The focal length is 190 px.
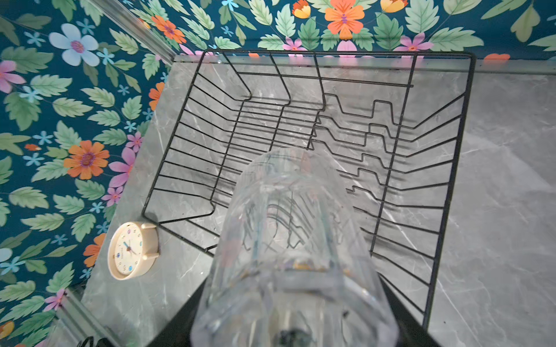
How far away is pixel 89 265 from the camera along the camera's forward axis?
0.608 meters

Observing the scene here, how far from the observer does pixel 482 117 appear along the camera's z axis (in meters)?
0.310

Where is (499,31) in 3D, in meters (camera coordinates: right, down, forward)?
(0.316, -0.195, 0.295)

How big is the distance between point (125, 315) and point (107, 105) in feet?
1.744

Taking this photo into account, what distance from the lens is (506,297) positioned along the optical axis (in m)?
0.257

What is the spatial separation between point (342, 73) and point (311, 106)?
9.1 cm

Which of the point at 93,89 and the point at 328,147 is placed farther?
the point at 93,89

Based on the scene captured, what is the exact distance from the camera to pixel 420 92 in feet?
1.147

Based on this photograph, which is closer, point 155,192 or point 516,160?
point 516,160

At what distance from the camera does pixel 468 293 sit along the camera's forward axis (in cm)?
27.0

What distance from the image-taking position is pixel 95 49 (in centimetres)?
52.1

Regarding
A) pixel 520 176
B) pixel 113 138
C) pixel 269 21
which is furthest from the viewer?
pixel 113 138

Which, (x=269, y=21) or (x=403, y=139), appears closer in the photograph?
(x=403, y=139)

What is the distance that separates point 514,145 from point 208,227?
1.855ft

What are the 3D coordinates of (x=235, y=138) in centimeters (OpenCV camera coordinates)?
(-13.4, -6.6, 47.0)

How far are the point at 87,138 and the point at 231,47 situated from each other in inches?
18.48

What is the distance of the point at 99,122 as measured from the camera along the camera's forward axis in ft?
1.839

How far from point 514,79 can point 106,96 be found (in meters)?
0.927

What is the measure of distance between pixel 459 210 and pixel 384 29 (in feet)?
1.027

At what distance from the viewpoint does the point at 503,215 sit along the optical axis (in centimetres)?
27.5

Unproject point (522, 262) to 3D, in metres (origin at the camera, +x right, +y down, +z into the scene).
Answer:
(0.308, 0.120, 0.258)

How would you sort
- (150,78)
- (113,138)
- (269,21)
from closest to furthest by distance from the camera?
1. (269,21)
2. (113,138)
3. (150,78)

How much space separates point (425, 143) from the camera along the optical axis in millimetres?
329
